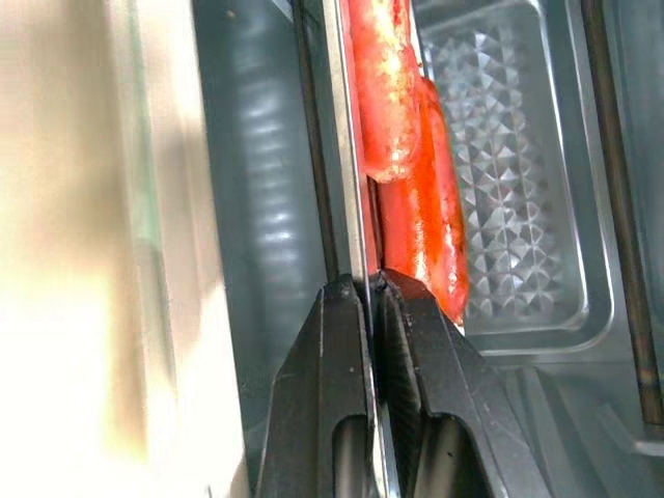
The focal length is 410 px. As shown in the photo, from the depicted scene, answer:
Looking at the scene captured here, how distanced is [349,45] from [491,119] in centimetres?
20.8

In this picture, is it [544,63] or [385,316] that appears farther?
[544,63]

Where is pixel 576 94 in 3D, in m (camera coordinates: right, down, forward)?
(0.154, -0.095, 0.250)

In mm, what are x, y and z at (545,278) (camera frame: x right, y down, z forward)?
(140, 19, 261)

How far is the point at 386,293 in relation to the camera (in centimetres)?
8.4

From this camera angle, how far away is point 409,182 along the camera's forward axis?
0.113 metres

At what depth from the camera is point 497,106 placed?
0.272 metres

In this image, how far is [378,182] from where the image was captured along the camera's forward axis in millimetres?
109

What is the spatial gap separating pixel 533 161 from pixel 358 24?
0.674ft

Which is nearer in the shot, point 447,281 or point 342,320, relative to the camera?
point 342,320

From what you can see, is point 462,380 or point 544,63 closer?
point 462,380

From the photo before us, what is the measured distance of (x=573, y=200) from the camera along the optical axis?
25.4 centimetres

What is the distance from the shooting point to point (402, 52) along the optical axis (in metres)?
0.103

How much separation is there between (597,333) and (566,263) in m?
0.046

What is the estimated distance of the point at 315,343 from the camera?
0.070 m

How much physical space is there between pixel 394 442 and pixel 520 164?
0.795 ft

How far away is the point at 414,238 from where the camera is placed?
0.114 m

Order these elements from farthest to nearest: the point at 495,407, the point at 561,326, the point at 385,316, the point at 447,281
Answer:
the point at 561,326, the point at 447,281, the point at 385,316, the point at 495,407

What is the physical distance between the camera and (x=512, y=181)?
0.268 m

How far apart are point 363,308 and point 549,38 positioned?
259 millimetres

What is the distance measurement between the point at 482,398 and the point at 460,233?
0.270 feet

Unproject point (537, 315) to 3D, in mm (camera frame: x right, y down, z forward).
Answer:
(137, 44, 263)

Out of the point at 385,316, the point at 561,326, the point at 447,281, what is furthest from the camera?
the point at 561,326
